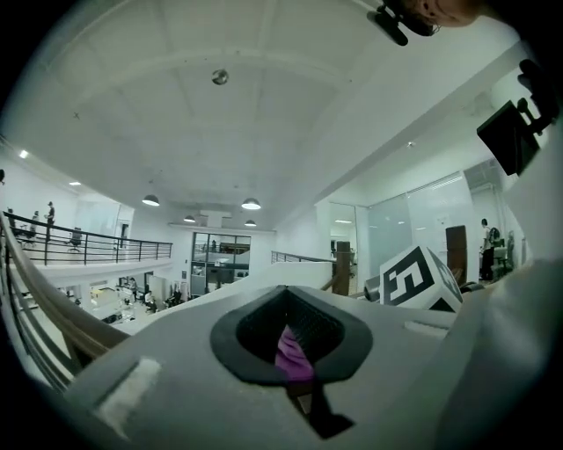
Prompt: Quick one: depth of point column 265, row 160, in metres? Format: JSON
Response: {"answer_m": 3.474}

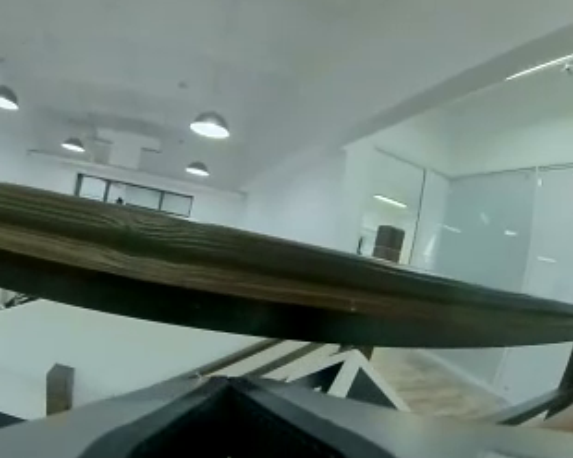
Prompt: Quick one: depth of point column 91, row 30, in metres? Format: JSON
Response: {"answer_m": 2.840}

